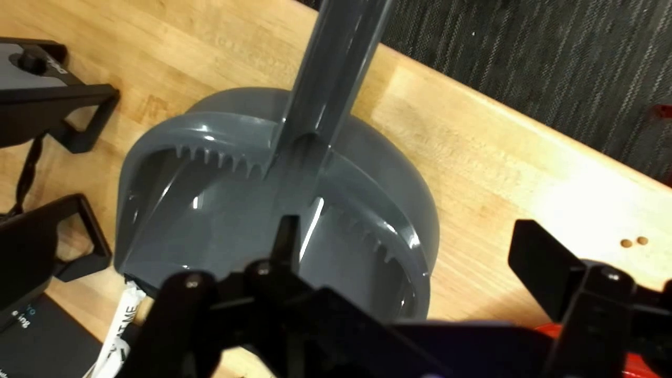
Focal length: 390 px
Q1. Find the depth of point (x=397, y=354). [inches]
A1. 2.9 inches

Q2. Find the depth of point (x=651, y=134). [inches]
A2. 43.5 inches

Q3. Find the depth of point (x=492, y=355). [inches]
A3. 3.4 inches

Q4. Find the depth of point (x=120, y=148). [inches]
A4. 12.1 inches

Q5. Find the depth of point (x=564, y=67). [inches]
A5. 43.6 inches

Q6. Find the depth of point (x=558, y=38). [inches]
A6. 43.0 inches

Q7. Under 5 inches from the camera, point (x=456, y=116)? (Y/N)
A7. N

